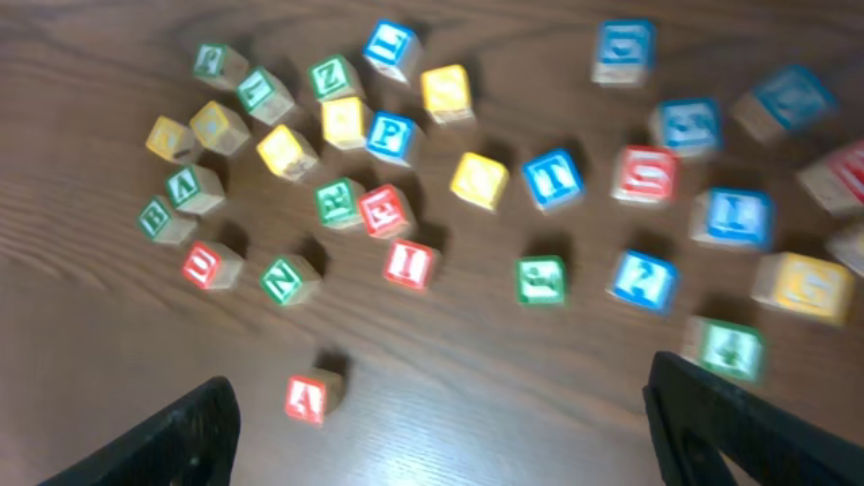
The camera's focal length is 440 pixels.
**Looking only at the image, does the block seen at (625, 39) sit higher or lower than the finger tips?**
higher

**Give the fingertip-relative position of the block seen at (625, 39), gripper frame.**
12.8 cm right, 7.3 cm up and 24.4 cm forward

